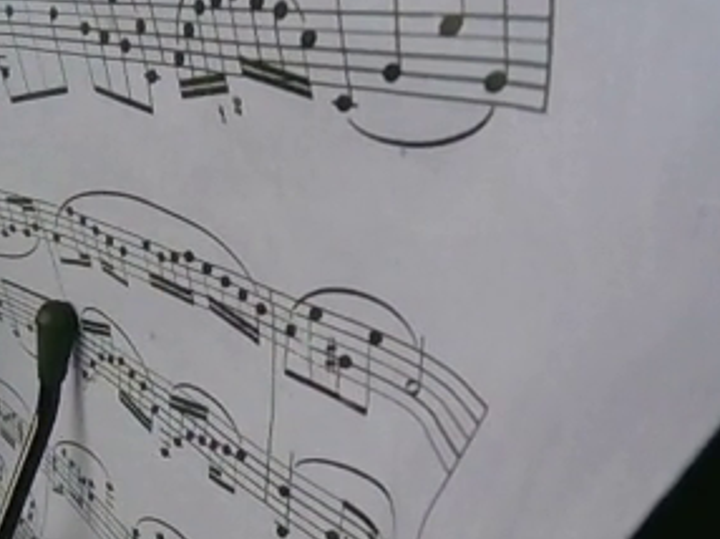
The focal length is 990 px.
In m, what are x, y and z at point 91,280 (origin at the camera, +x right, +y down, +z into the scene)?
(-0.037, 0.002, 0.137)

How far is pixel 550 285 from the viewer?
79 millimetres

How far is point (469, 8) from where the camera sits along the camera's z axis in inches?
3.15

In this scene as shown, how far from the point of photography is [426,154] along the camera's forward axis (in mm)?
88

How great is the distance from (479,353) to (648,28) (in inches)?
1.19

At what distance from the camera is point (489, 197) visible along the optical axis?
83mm

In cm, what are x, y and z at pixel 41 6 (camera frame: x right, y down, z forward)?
(-3.8, -3.1, 12.2)

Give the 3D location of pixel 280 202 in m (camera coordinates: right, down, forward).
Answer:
(-0.008, -0.007, 0.103)

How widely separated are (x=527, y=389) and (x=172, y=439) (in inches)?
2.48

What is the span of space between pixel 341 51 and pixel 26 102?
6.0cm

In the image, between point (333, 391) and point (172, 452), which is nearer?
point (333, 391)

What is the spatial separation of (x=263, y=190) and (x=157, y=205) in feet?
0.069

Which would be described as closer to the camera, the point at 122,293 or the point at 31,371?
the point at 122,293

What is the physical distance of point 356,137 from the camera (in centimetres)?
9.3

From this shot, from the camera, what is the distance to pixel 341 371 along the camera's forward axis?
10.2cm

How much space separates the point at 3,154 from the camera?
0.469 ft

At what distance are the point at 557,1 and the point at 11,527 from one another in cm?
13.8

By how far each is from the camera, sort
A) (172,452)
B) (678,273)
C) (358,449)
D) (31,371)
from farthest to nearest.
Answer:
(31,371) > (172,452) > (358,449) > (678,273)

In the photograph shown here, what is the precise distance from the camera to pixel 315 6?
0.297 ft

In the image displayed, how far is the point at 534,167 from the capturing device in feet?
0.258

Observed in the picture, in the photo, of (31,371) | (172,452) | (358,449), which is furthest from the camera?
(31,371)

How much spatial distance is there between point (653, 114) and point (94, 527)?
11.2 centimetres
